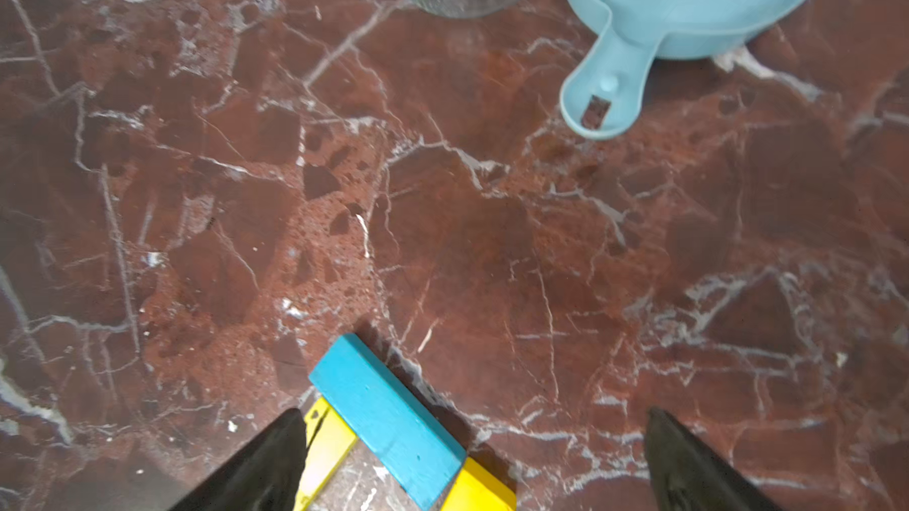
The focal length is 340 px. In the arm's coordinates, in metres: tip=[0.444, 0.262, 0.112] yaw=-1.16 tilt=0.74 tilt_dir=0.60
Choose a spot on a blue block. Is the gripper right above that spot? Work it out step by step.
Blue block: pixel (381, 410)
Spot straight below the gripper: (503, 376)
Error right in the picture ≈ -0.063 m
Error up in the picture ≈ -0.016 m
Picture right, in the arm's axes = (cos(yaw), sin(yaw)) = (cos(-1.16), sin(-1.16)) = (0.399, -0.917)
Picture up, in the arm's axes = (-sin(yaw), cos(yaw)) = (0.917, 0.399)
Move = error right × picture right + error up × picture up = -0.063 × (0.399, -0.917) + (-0.016) × (0.917, 0.399) = (-0.040, 0.051) m
Goal = tip + move = (0.444, 0.262) + (-0.040, 0.051) = (0.404, 0.313) m
Length of the move = √((-0.040)² + 0.051²) = 0.065 m
Lined up (within 0.02 m)? 0.065 ≥ 0.02, so no
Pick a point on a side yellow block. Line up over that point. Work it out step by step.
Side yellow block: pixel (481, 501)
Spot straight below the gripper: (503, 376)
Error right in the picture ≈ -0.010 m
Error up in the picture ≈ -0.052 m
Picture right, in the arm's axes = (cos(yaw), sin(yaw)) = (cos(-1.16), sin(-1.16)) = (0.399, -0.917)
Picture up, in the arm's axes = (-sin(yaw), cos(yaw)) = (0.917, 0.399)
Move = error right × picture right + error up × picture up = -0.010 × (0.399, -0.917) + (-0.052) × (0.917, 0.399) = (-0.052, -0.012) m
Goal = tip + move = (0.444, 0.262) + (-0.052, -0.012) = (0.392, 0.250) m
Length of the move = √((-0.052)² + (-0.012)²) = 0.053 m
Already lined up (within 0.02 m)? 0.053 ≥ 0.02, so no
